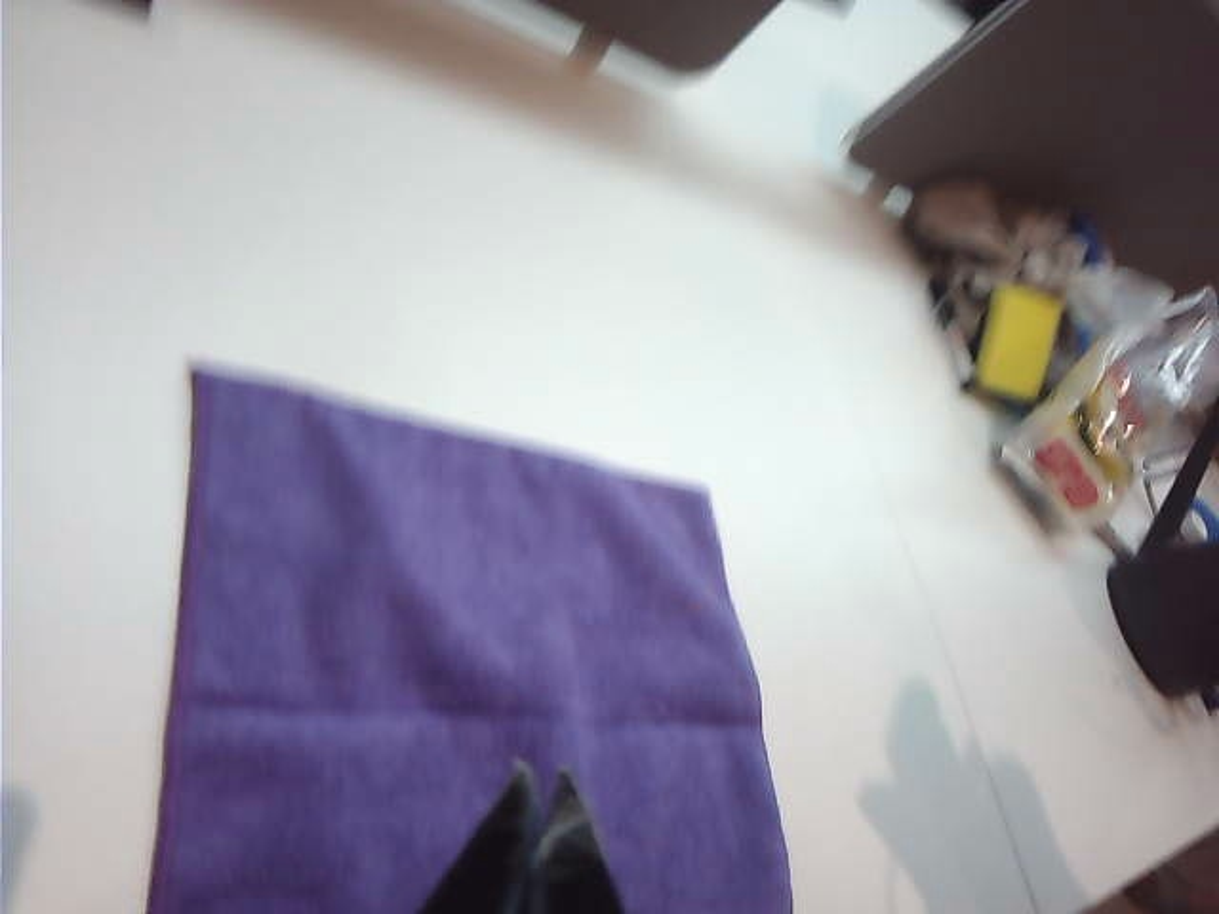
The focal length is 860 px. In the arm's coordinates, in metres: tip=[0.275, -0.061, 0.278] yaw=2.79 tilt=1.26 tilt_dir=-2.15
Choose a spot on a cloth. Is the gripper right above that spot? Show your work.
Cloth: pixel (425, 608)
Spot straight below the gripper: below the image
Gap right in the image ~ 0.071 m
Gap up in the image ~ 0.155 m
Image right, in the arm's axes = (cos(yaw), sin(yaw)) = (cos(2.79), sin(2.79)) = (-0.939, 0.344)
Image up, in the arm's axes = (-sin(yaw), cos(yaw)) = (-0.344, -0.939)
Move = gap right * image right + gap up * image up = 0.071 * (-0.939, 0.344) + 0.155 * (-0.344, -0.939) = (-0.120, -0.121) m
Target = tip + move = (0.275, -0.061) + (-0.120, -0.121) = (0.155, -0.182) m
Distance to move = sqrt((-0.120)**2 + (-0.121)**2) = 0.170 m
Lined up (within 0.02 m)? 0.170 >= 0.02, so no
